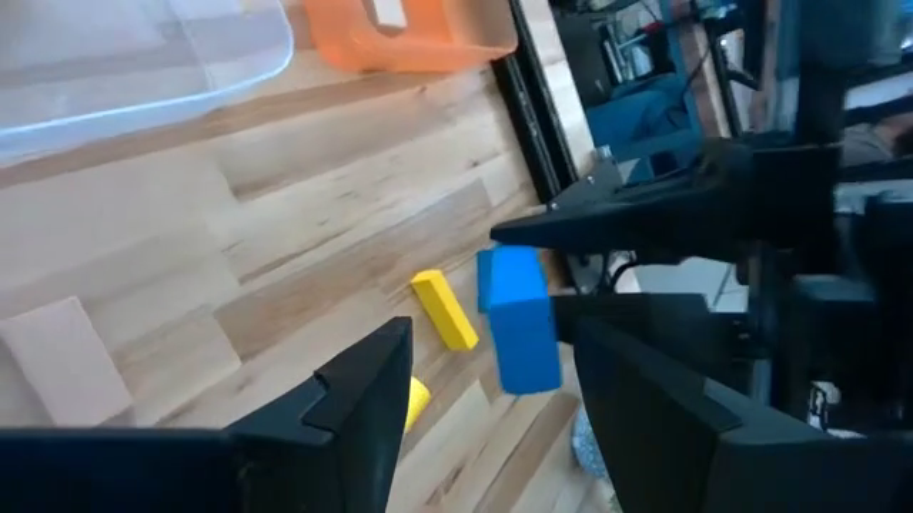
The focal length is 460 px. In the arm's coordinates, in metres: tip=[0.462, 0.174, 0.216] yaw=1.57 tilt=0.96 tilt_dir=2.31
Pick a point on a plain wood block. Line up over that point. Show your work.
Plain wood block: at (52, 339)
Where the gripper would land: (190, 361)
Gap right in the image: about -0.062 m
Gap up in the image: about 0.008 m
Image right, in the arm's axes = (cos(yaw), sin(yaw)) = (cos(1.57), sin(1.57)) = (0.001, 1.000)
Image up, in the arm's axes = (-sin(yaw), cos(yaw)) = (-1.000, 0.001)
Move = gap right * image right + gap up * image up = -0.062 * (0.001, 1.000) + 0.008 * (-1.000, 0.001) = (-0.008, -0.062) m
Goal = tip + move = (0.462, 0.174) + (-0.008, -0.062) = (0.454, 0.112) m
Length of the move = sqrt((-0.008)^2 + (-0.062)^2) = 0.063 m
Already lined up (within 0.02 m)? 0.063 >= 0.02, so no
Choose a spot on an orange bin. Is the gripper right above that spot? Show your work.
Orange bin: at (375, 34)
Where the gripper would land: (190, 361)
Gap right in the image: about 0.075 m
Gap up in the image: about 0.227 m
Image right, in the arm's axes = (cos(yaw), sin(yaw)) = (cos(1.57), sin(1.57)) = (0.001, 1.000)
Image up, in the arm's axes = (-sin(yaw), cos(yaw)) = (-1.000, 0.001)
Move = gap right * image right + gap up * image up = 0.075 * (0.001, 1.000) + 0.227 * (-1.000, 0.001) = (-0.227, 0.075) m
Goal = tip + move = (0.462, 0.174) + (-0.227, 0.075) = (0.235, 0.249) m
Length of the move = sqrt((-0.227)^2 + 0.075^2) = 0.239 m
Lined up (within 0.02 m)? 0.239 >= 0.02, so no
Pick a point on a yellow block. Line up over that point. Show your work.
Yellow block: at (430, 282)
Where the gripper would land: (190, 361)
Gap right in the image: about 0.164 m
Gap up in the image: about 0.065 m
Image right, in the arm's axes = (cos(yaw), sin(yaw)) = (cos(1.57), sin(1.57)) = (0.001, 1.000)
Image up, in the arm's axes = (-sin(yaw), cos(yaw)) = (-1.000, 0.001)
Move = gap right * image right + gap up * image up = 0.164 * (0.001, 1.000) + 0.065 * (-1.000, 0.001) = (-0.065, 0.164) m
Goal = tip + move = (0.462, 0.174) + (-0.065, 0.164) = (0.397, 0.338) m
Length of the move = sqrt((-0.065)^2 + 0.164^2) = 0.176 m
Already lined up (within 0.02 m)? 0.176 >= 0.02, so no
